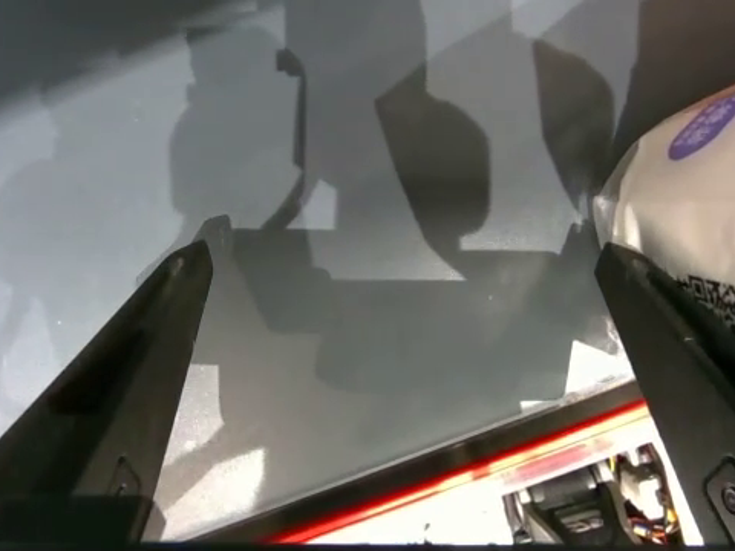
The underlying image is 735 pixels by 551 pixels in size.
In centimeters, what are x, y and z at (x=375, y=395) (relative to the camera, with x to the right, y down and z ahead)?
(0.3, 3.5, 14.7)

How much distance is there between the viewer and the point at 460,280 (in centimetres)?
14.4

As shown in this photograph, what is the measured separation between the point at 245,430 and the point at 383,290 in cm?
5.9

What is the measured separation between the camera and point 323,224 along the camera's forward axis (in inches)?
5.58

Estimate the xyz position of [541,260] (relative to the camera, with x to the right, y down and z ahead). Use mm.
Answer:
(50, -4, 145)

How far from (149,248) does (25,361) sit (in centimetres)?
5.0

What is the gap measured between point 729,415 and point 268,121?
0.403 ft

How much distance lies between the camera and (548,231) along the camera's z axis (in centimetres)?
14.4

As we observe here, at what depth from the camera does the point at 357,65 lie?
140 mm

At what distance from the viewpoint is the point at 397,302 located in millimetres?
143

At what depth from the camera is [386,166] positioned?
141mm

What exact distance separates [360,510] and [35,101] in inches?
5.83

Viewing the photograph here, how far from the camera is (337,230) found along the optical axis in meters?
0.142

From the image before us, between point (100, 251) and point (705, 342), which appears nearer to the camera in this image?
point (705, 342)

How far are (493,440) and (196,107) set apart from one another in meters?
0.126

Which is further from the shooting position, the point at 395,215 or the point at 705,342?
the point at 395,215

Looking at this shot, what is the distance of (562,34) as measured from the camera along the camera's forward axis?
13.7 cm

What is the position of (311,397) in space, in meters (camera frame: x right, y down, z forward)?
(-0.016, 0.036, 0.148)

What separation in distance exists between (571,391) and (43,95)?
0.175m

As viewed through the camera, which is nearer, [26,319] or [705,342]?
[705,342]

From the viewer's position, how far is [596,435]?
0.479 ft
